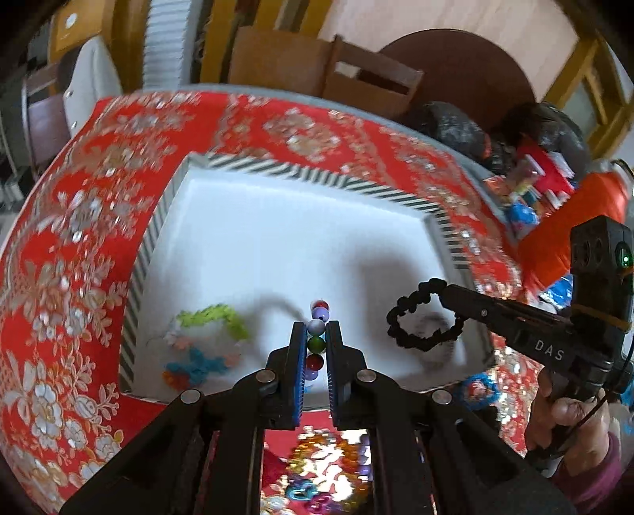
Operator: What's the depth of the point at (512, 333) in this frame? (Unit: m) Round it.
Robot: Around 0.11 m
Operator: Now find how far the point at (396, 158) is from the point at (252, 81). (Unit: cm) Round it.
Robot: Around 70 cm
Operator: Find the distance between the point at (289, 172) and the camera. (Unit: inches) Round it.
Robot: Around 10 in
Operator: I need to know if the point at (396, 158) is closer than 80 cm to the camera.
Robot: Yes
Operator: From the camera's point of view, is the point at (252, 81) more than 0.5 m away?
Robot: Yes
